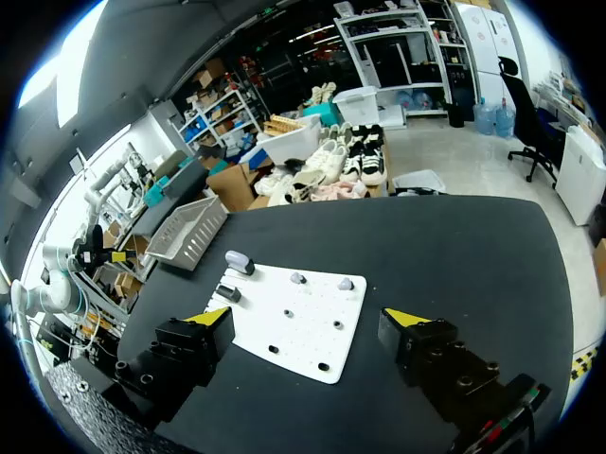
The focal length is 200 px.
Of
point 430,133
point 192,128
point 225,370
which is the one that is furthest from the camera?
point 192,128

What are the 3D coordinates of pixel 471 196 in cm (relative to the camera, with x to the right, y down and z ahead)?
(32.1, -8.1, 28.9)

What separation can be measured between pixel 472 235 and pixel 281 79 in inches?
157.51

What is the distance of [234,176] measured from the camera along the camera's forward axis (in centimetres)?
156.1

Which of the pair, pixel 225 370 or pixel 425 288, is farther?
pixel 225 370

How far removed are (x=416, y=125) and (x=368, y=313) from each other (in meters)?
2.890

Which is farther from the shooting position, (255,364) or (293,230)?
(293,230)

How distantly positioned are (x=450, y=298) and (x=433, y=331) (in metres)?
0.201

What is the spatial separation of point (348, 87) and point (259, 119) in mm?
1682

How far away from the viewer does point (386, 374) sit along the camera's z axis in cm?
18.5

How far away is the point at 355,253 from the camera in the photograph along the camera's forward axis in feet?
1.069

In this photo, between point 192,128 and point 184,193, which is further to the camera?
point 192,128

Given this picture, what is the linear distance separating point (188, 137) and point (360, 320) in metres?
5.234

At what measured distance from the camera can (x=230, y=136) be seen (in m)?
3.281

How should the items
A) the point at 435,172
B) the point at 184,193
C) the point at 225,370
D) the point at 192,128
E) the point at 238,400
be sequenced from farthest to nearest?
the point at 192,128
the point at 435,172
the point at 184,193
the point at 225,370
the point at 238,400

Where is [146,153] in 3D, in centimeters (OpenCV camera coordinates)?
(-363.9, -189.9, 312.4)

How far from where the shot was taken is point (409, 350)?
0.222 feet

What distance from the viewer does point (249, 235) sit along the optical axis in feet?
1.585

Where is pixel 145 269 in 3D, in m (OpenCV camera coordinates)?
(-2.514, 0.492, 2.326)

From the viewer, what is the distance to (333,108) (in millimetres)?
1256

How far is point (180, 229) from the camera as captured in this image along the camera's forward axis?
73.6 cm

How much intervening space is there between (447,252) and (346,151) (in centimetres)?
85.2

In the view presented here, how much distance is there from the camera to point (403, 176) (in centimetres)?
150.3
